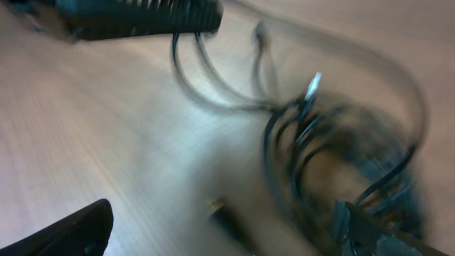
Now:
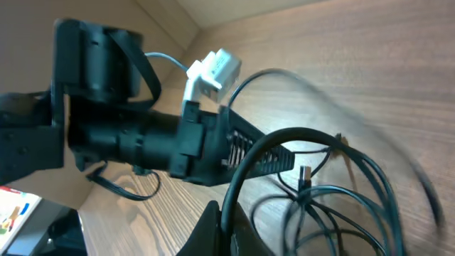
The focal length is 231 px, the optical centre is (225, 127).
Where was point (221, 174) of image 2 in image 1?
moved
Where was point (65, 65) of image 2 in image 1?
moved
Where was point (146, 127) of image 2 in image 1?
moved
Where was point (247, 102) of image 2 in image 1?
hidden
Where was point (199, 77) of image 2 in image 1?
moved
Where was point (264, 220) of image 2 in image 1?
[172, 163]
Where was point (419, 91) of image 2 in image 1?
[409, 23]
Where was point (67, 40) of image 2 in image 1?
moved
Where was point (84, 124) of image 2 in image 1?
moved
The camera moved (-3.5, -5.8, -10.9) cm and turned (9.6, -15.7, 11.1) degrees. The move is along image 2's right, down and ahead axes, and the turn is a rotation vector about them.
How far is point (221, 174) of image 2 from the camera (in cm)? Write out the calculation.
Match in image 1: it moved, so can't triangulate
Estimated depth ~ 18.1 cm
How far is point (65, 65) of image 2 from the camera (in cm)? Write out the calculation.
Match in image 1: it moved, so can't triangulate
Estimated depth ~ 18.1 cm
